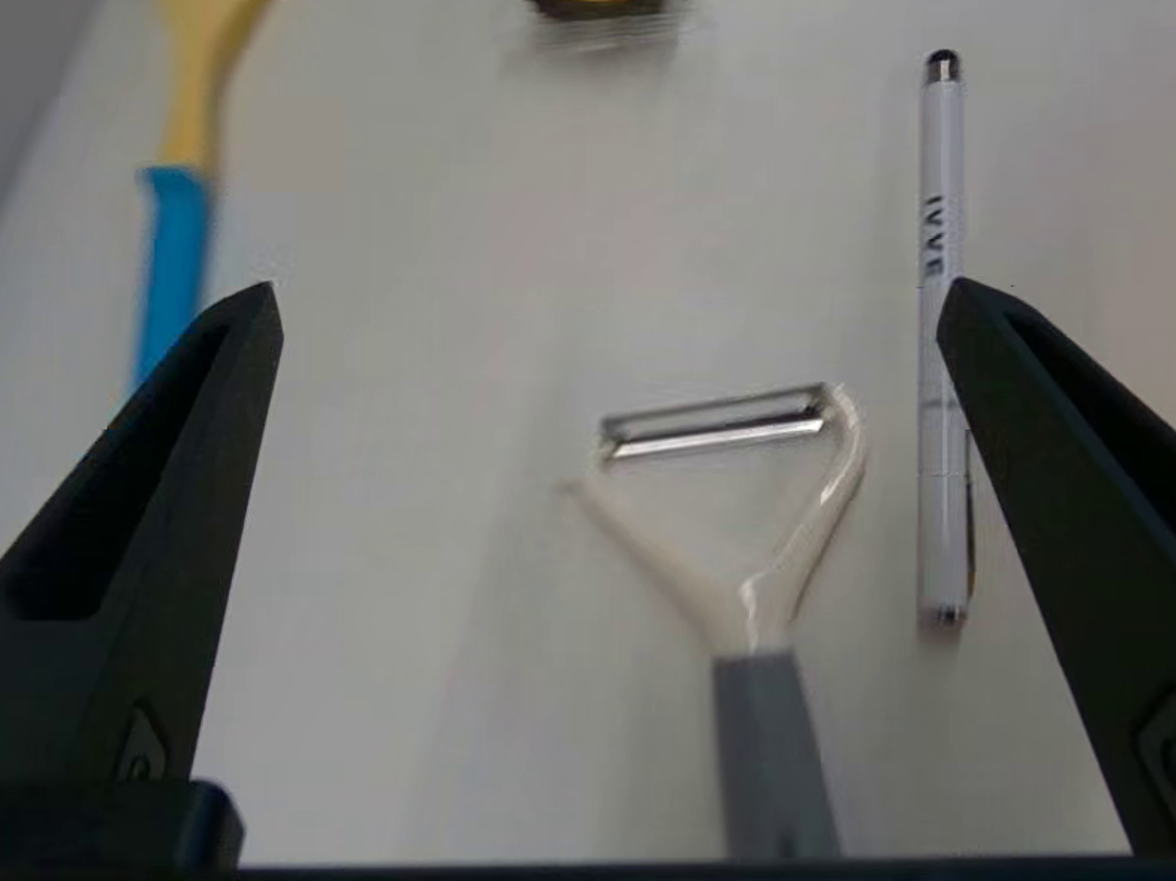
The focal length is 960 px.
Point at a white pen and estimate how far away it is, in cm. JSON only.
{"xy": [941, 98], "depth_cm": 24.4}
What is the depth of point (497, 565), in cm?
23.5
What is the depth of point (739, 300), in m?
0.242
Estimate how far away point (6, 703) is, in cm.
6.6
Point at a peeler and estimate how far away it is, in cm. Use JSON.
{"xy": [736, 600], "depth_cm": 21.7}
